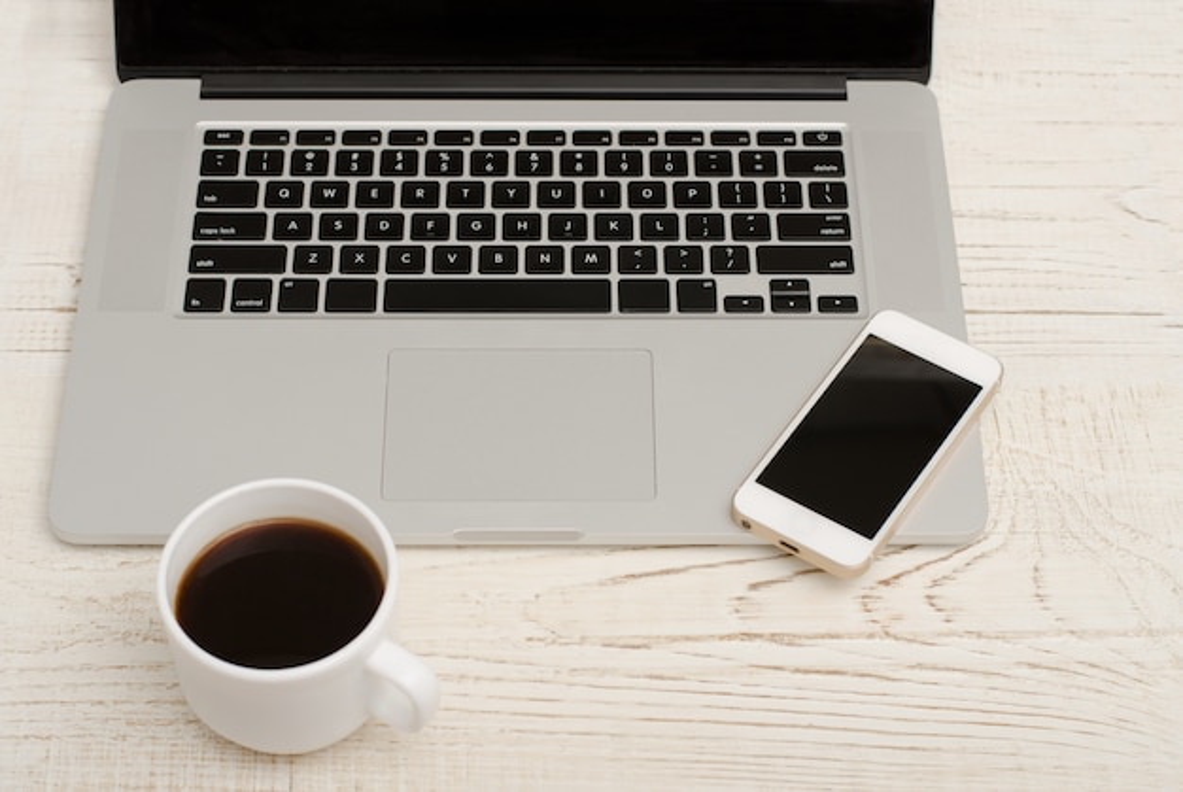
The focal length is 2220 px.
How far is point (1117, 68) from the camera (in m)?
1.000
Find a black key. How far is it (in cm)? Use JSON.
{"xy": [499, 295], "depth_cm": 90.1}
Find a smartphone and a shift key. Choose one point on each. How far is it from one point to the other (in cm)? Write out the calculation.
Smartphone: at (866, 443), depth ~ 86.3 cm
Shift key: at (239, 258), depth ~ 90.3 cm
Gap in the image plane ~ 26.1 cm
Depth gap = 90.3 - 86.3 = 4.0 cm
Distance = sqrt(gap in the image plane**2 + depth gap**2) = sqrt(26.1**2 + 4.0**2) = 26.4 cm
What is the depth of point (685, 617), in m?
0.842
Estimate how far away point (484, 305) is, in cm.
89.9
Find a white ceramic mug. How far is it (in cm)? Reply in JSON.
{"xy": [312, 683], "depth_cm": 75.5}
